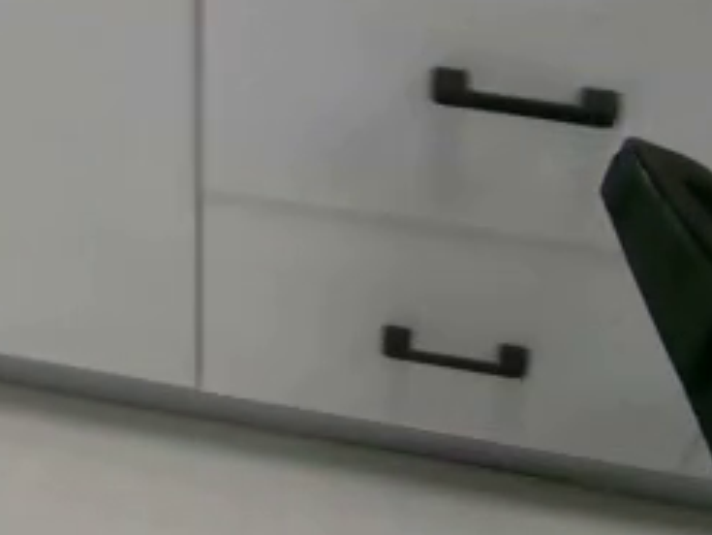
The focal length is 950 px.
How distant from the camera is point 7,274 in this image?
2.327ft

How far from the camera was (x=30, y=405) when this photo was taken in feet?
2.808

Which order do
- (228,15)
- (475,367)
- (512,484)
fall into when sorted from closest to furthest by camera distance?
(228,15) → (475,367) → (512,484)

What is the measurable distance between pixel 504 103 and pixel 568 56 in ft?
0.140

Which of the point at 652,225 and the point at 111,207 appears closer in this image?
the point at 652,225

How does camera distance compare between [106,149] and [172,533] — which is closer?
[106,149]

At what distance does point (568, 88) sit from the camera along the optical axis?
56.3 centimetres

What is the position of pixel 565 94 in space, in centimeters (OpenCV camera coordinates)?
(11.5, -9.8, 56.5)

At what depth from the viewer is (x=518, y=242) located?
2.100 ft

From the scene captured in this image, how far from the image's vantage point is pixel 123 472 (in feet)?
2.702

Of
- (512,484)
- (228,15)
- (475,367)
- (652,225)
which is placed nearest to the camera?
(652,225)

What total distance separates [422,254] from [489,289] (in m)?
0.053

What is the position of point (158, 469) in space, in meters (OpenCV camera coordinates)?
(-0.174, 0.178, 0.830)

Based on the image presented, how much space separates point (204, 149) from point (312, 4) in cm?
12.6

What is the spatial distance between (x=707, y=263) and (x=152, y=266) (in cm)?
60.1

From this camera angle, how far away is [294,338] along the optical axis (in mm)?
720

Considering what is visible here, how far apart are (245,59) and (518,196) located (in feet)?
0.619

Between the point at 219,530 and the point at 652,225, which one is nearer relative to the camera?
the point at 652,225

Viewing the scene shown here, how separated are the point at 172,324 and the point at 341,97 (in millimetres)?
244

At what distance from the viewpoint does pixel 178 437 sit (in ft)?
2.799

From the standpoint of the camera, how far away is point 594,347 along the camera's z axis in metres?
0.698

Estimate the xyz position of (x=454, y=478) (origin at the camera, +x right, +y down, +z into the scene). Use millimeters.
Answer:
(82, 183, 862)

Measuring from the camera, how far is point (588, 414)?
744mm
